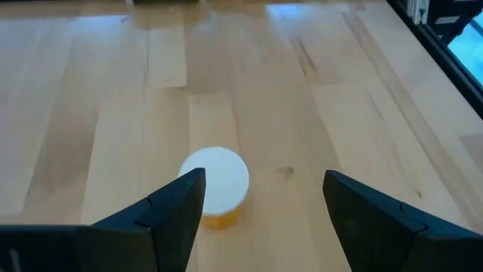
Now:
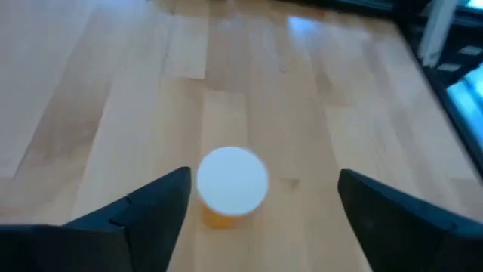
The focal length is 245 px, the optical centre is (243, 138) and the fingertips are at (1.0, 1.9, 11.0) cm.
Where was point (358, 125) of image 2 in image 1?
[350, 101]
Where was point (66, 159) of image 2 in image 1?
[66, 187]
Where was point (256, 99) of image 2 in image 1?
[240, 95]
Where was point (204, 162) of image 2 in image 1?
[183, 165]
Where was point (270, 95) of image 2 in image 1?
[254, 88]
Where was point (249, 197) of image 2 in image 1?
[230, 194]
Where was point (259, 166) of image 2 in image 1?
[239, 161]
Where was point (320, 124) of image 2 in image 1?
[309, 107]
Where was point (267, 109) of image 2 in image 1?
[253, 103]
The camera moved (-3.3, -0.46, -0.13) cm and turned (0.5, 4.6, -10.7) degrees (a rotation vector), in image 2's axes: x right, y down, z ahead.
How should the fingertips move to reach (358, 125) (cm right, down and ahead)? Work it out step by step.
Match in image 1: (350, 101)
Lens distortion: small
Corrected for the turn = (350, 101) rotated by (-0.5, -4.6, 10.7) degrees = (332, 122)
Shift in x = 332 - 358 = -26 px
Pixels from centre = 332 - 243 = 89 px
Depth = (focal length * move right - pixels from centre * move ahead) / shift = (245 * (-3.3) - 89 * (-0.13)) / (-26) = (-808.5 - (-11.57)) / (-26) = -796.93 / (-26) = 30.7 cm
Right of the camera = (x - centre x) * depth / focal length = (358 - 243) * 30.7 / 245 = 14.4 cm
Down from the camera = (y - centre y) * depth / focal length = (125 - 138) * 30.7 / 245 = -1.6 cm
Offset = (right, down, depth) - fingertips = (14.4, -1.6, 30.7) - (1.0, 1.9, 11.0) = (13.4, -3.5, 19.7) cm
Between the fingers? no
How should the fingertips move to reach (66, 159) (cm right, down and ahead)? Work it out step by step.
Match in image 1: (66, 187)
Lens distortion: small
Corrected for the turn = (66, 187) rotated by (-0.5, -4.6, 10.7) degrees = (27, 155)
Shift in x = 27 - 66 = -39 px
Pixels from centre = 27 - 243 = -216 px
Depth = (focal length * move right - pixels from centre * move ahead) / shift = (245 * (-3.3) - (-216) * (-0.13)) / (-39) = (-808.5 - 28.08) / (-39) = -836.58 / (-39) = 21.5 cm
Right of the camera: about -15.8 cm
Down from the camera: about 1.9 cm
Offset = (right, down, depth) - fingertips = (-15.8, 1.9, 21.5) - (1.0, 1.9, 11.0) = (-16.8, 0.0, 10.5) cm
Between the fingers? no
